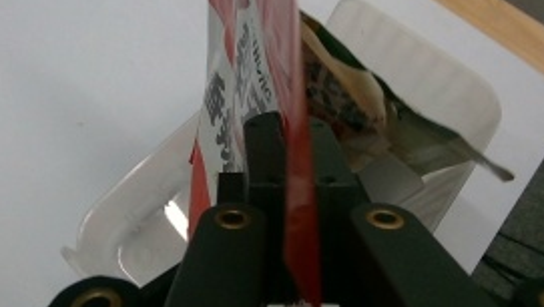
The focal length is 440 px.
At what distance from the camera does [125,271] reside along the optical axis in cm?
27.5

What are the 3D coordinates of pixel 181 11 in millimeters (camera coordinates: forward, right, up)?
(376, -81, 127)

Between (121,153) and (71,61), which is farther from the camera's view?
(71,61)

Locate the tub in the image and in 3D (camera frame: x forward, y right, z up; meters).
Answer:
(410,69), at (0.297, 0.093, 0.057)

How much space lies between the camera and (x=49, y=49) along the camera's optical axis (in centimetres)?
33.6

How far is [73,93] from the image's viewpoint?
1.059ft

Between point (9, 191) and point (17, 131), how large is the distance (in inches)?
1.82

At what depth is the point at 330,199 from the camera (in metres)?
0.081

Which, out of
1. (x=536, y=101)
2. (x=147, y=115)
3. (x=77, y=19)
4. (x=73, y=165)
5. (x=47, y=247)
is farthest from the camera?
(x=536, y=101)

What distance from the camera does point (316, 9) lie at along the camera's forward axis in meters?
0.403

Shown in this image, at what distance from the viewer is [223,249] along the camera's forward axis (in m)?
0.066

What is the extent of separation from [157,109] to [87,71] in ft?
0.219

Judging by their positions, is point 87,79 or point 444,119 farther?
point 87,79

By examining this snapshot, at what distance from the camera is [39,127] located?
306 mm

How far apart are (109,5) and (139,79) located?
8.6cm

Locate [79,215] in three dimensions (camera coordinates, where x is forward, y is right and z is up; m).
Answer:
(0.285, -0.128, -0.041)

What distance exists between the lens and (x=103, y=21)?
35.7 cm
